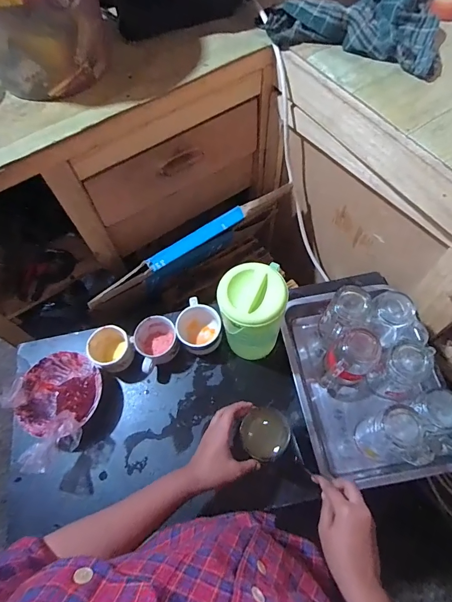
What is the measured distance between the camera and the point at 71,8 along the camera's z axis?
1.857ft

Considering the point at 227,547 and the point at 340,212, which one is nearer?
the point at 227,547

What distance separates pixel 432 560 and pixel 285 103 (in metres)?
1.673

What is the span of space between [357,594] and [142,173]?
2.474 feet

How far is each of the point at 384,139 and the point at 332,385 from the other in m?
0.443

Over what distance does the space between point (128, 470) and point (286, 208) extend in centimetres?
76.5

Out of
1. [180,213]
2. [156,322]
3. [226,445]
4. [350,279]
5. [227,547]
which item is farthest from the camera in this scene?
[180,213]

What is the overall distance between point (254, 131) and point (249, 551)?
2.642 ft

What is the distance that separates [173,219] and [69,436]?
21.50 inches

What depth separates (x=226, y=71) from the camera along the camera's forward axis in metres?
0.690

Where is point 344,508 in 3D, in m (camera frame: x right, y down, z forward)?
(0.151, 0.265, 0.465)

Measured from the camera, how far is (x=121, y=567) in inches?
10.89

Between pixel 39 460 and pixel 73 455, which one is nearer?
pixel 39 460

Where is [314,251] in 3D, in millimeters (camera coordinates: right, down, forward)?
(234, -129, 959)

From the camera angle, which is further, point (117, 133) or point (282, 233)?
point (282, 233)

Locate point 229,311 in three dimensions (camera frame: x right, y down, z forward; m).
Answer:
(0.006, 0.016, 0.569)

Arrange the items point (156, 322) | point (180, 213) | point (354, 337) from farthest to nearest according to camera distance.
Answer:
point (180, 213), point (156, 322), point (354, 337)

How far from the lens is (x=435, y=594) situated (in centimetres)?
113.3

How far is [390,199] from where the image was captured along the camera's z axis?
665 millimetres

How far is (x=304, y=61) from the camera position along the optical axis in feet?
2.180

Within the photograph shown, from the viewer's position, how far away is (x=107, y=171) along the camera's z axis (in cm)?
70.1

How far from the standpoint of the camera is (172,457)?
66.8cm

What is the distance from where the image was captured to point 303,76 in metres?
0.673
